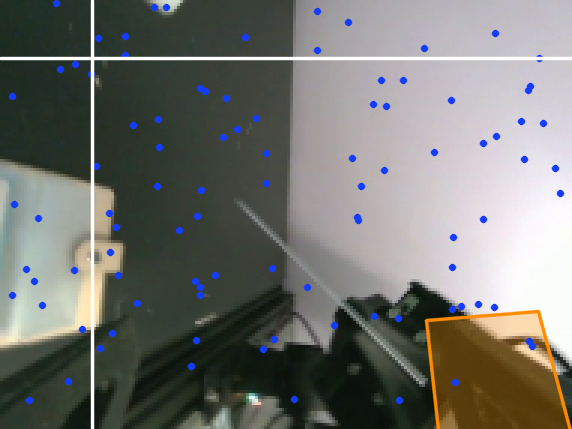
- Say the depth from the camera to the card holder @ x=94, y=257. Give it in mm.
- The depth is 248 mm.
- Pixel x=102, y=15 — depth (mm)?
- Roughly 259 mm from the viewpoint.
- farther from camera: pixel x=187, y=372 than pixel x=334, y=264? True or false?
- false
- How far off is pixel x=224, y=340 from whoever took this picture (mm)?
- That's 466 mm.
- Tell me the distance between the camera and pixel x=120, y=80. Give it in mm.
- 278 mm from the camera.
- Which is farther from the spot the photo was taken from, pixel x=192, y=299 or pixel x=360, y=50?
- Pixel x=360, y=50 sits farther back.
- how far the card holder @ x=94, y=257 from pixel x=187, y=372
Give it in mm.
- The distance is about 197 mm.
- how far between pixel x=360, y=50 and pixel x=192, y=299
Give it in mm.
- Estimated: 649 mm.
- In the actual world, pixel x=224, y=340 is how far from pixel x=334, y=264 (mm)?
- Roughly 368 mm.
